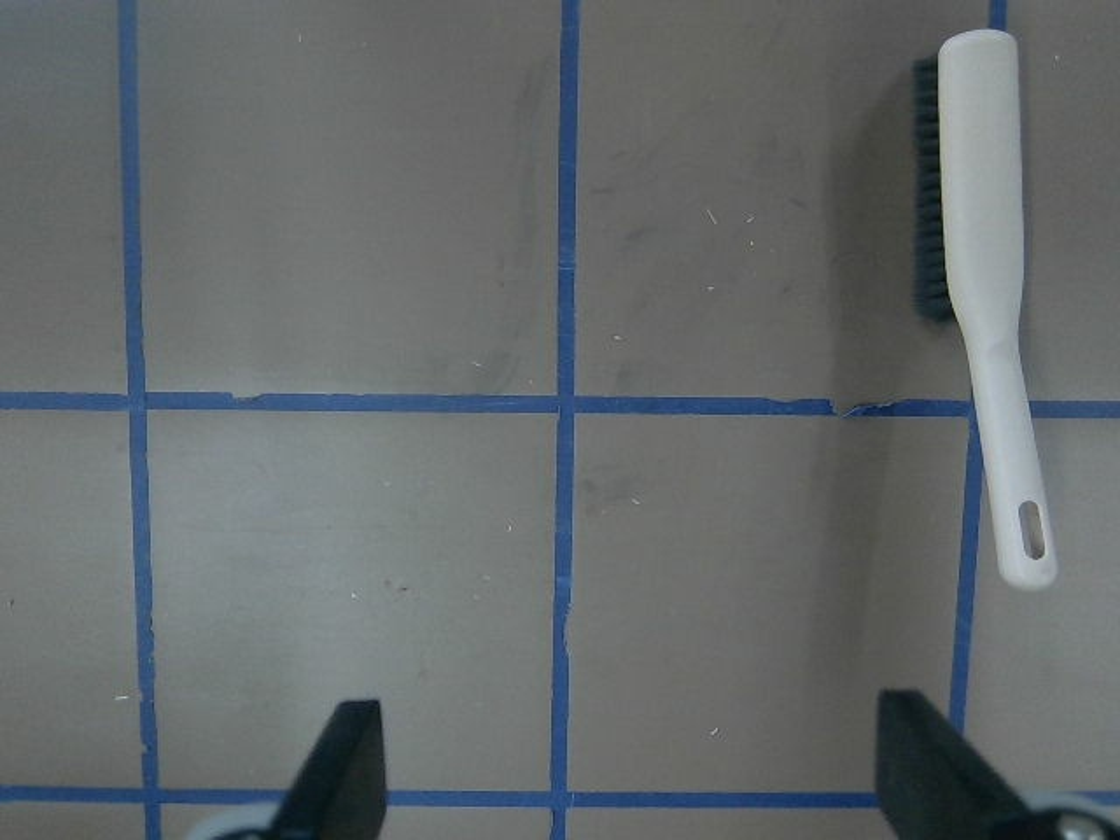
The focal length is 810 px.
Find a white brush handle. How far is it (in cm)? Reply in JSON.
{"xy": [977, 62], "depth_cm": 39.8}
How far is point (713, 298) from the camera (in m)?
0.459
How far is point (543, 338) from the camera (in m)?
0.461
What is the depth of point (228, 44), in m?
0.442
